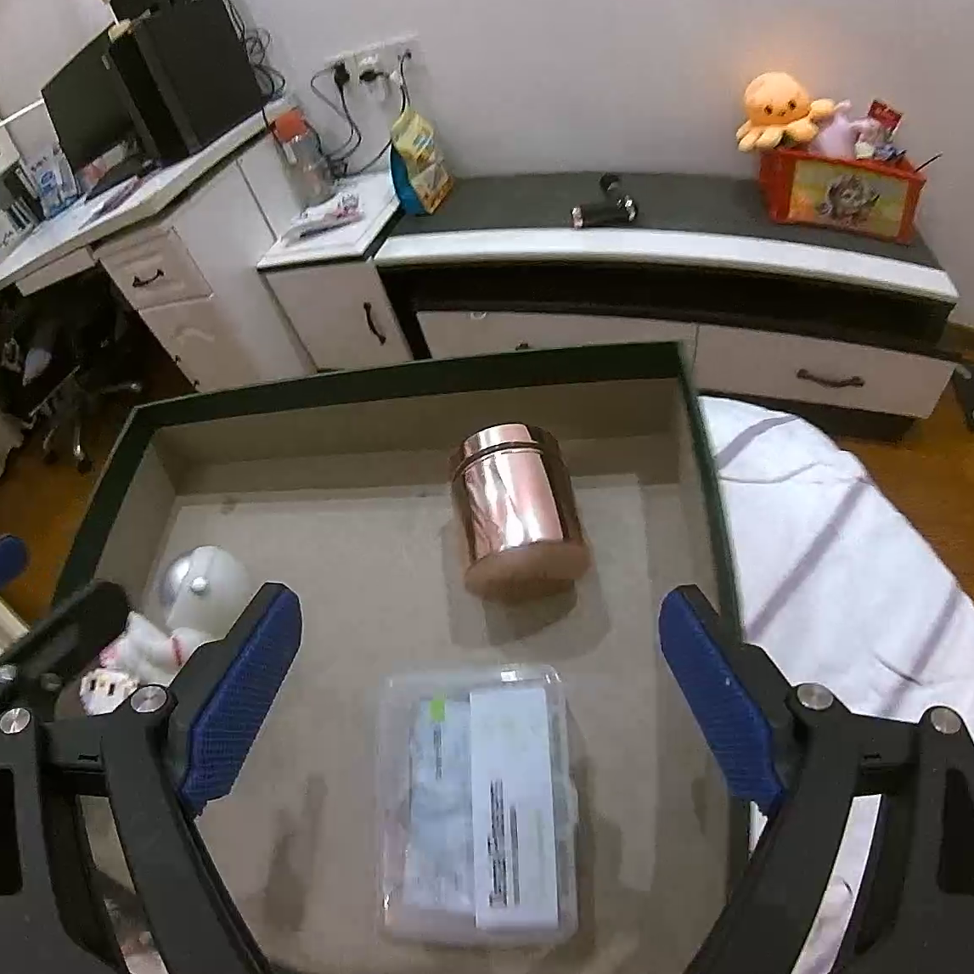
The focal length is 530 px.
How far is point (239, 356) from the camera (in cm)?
112.3
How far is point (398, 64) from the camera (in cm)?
93.9
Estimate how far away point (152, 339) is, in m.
1.86
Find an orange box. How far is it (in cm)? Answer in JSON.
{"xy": [852, 195], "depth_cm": 70.9}
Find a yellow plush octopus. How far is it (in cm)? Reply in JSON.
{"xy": [782, 111], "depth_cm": 67.2}
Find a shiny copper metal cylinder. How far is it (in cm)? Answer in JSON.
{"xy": [509, 475], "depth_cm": 17.9}
